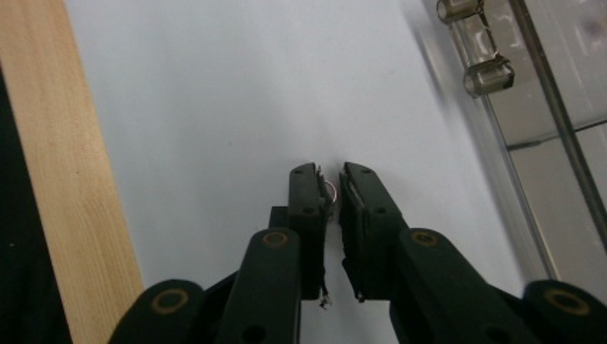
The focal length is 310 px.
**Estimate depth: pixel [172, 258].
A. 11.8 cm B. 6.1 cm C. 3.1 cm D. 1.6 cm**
A. 11.8 cm

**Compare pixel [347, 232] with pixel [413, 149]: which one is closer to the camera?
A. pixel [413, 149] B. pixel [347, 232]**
B. pixel [347, 232]

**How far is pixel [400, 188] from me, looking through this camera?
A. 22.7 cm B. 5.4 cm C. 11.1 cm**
C. 11.1 cm

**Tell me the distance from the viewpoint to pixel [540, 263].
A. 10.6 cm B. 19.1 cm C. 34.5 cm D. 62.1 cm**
A. 10.6 cm

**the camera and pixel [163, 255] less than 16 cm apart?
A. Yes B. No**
A. Yes

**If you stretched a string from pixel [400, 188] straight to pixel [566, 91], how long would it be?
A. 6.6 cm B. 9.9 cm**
A. 6.6 cm

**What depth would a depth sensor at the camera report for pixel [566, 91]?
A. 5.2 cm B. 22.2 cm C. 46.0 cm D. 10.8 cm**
D. 10.8 cm

